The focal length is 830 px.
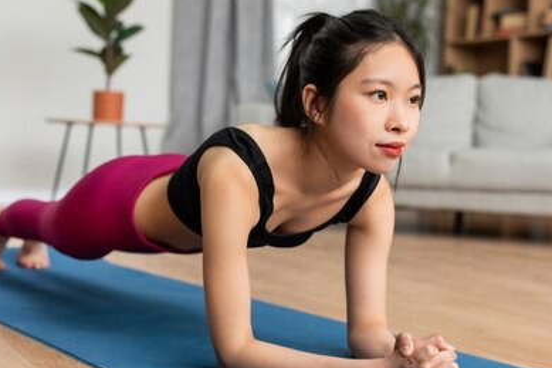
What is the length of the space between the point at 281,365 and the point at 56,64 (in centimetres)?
381

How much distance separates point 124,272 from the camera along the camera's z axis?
7.14ft

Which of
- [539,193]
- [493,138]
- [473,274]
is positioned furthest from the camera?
[493,138]

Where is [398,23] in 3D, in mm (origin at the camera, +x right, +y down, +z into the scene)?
(177, -233, 1213)

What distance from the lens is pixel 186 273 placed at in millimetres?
2261

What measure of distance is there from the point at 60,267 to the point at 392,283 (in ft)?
2.88

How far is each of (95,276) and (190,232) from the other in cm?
77

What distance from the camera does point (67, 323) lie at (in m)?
1.49

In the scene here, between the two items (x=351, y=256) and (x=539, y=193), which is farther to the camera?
(x=539, y=193)

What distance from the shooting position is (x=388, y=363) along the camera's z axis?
1.03 m

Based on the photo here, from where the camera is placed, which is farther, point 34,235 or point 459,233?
point 459,233

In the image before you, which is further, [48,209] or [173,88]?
[173,88]

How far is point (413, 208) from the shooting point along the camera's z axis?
381 cm

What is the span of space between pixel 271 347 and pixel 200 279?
1064 millimetres

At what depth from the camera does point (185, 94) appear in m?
5.01

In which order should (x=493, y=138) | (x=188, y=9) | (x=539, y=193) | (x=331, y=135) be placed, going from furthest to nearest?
(x=188, y=9) → (x=493, y=138) → (x=539, y=193) → (x=331, y=135)

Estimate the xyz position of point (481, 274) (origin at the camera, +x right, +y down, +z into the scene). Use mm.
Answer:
(606, 268, 2475)

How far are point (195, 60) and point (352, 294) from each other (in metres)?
3.87

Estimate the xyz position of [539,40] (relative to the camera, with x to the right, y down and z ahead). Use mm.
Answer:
(1765, -959, 5623)

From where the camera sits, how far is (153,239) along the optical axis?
4.85 feet

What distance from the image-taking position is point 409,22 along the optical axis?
566 centimetres

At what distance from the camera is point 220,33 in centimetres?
506

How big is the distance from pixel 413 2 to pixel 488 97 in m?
1.73
